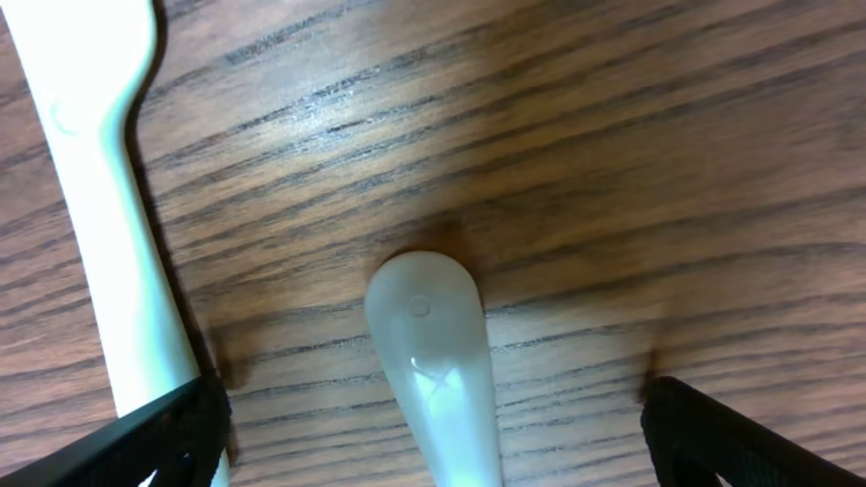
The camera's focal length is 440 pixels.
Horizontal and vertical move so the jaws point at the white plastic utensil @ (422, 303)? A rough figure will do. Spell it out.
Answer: Left by zero inches, then up by one inch
